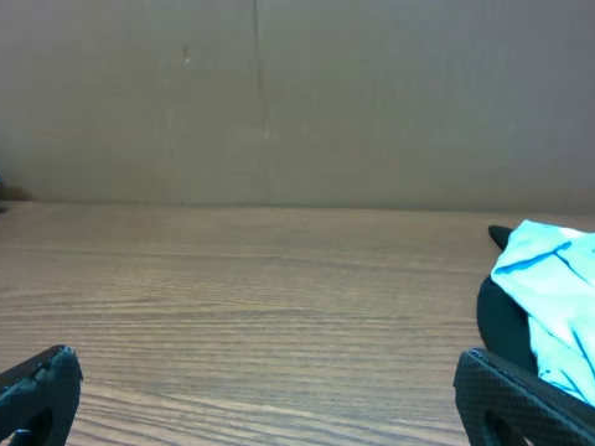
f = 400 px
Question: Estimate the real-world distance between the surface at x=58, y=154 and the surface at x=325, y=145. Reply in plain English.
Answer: Looks like 44.5 cm.

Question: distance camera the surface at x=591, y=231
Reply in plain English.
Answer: It's 56.1 cm away.

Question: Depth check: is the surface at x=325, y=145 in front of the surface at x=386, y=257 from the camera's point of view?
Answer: Nope

